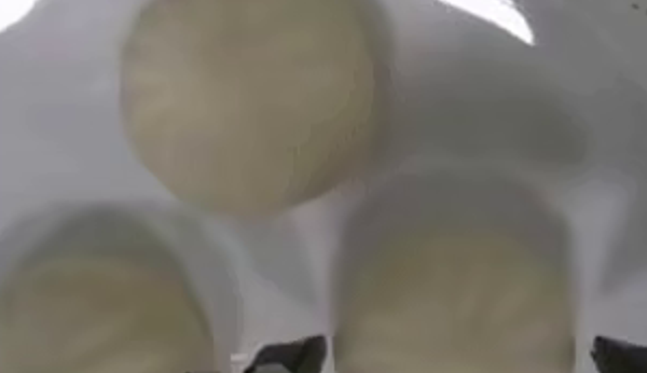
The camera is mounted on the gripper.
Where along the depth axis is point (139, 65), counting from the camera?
about 245 millimeters
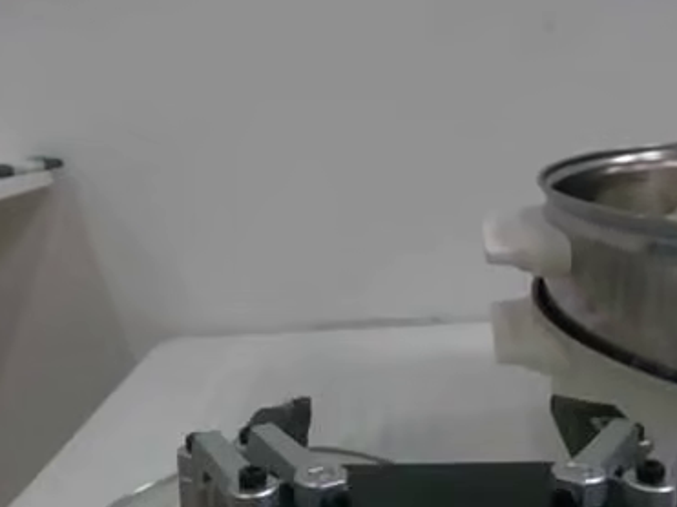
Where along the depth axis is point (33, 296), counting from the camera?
about 788 millimeters
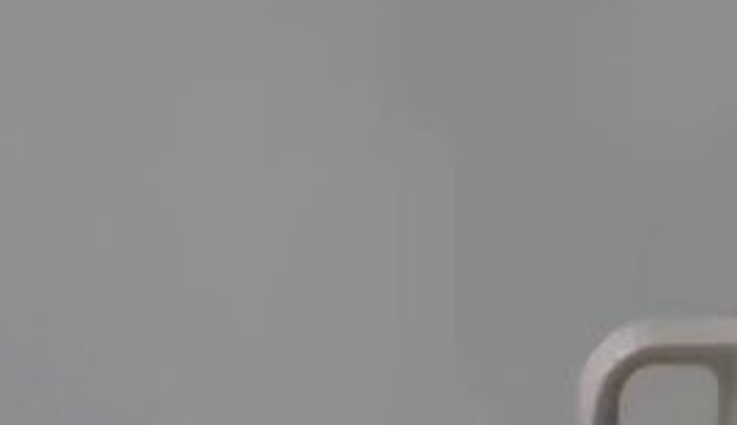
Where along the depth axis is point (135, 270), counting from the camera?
about 631 millimeters
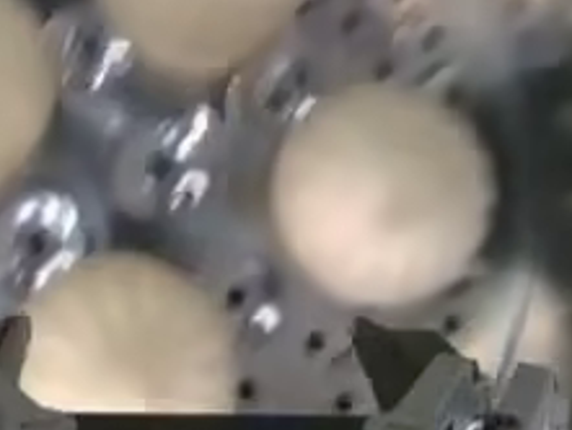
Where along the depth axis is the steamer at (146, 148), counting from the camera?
about 303 millimeters
